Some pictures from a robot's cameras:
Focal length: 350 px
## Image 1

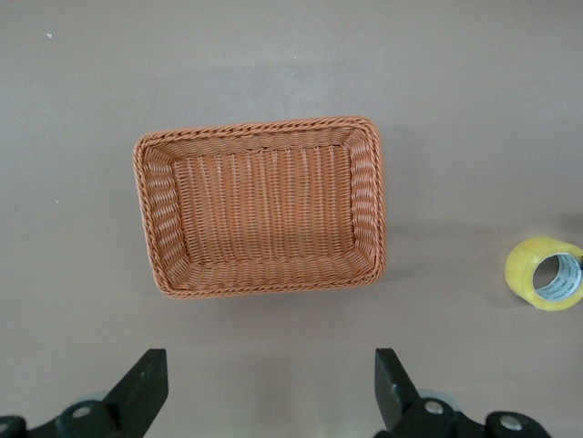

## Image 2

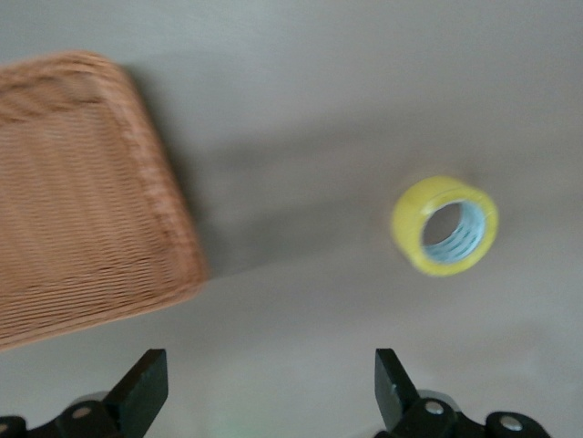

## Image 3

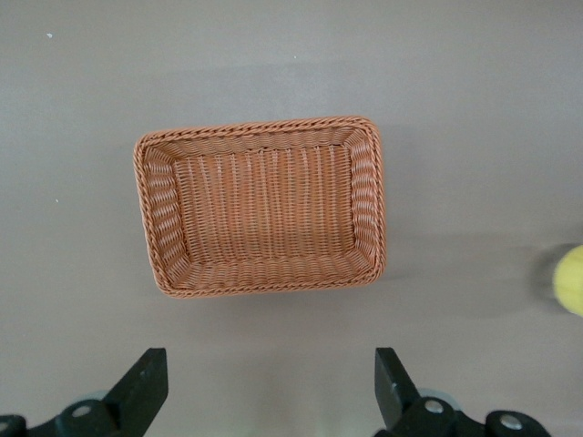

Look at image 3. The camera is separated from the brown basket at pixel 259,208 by 21.6 inches.
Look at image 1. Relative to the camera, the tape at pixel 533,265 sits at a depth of 21.2 inches.
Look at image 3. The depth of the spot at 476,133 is 21.1 inches.
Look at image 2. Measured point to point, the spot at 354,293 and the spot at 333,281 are 1.4 inches apart.
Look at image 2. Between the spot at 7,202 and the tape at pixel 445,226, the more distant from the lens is the tape at pixel 445,226.
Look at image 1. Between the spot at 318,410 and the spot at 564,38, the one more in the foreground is the spot at 564,38.
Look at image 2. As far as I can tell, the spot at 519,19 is 14.4 inches from the camera.
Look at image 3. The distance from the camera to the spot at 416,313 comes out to 23.1 inches.
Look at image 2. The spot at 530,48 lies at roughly 14.8 inches from the camera.
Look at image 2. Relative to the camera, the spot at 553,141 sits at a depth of 16.6 inches.
